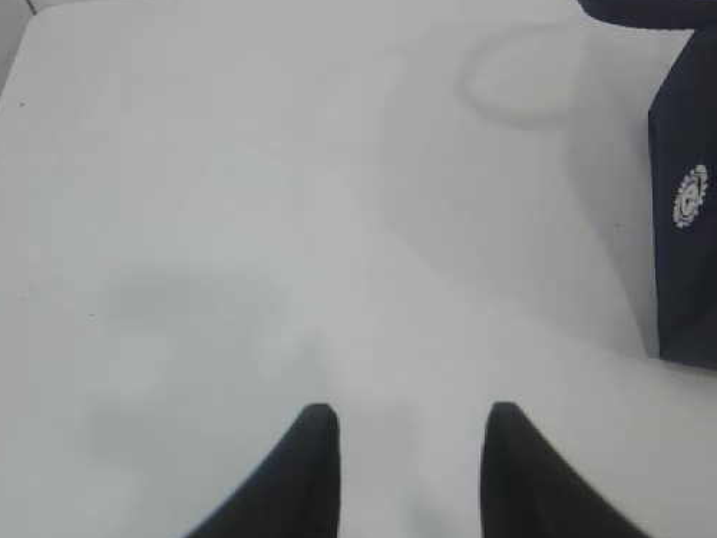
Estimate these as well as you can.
Checking: how far is the small white round emblem @ [690, 195] from my camera right now? No need to be exact.
around 14 inches
Camera-to-point [587, 277] range? No need to be exact.
around 17 inches
Which one's further back, point [132, 221] or point [707, 528]?
point [132, 221]
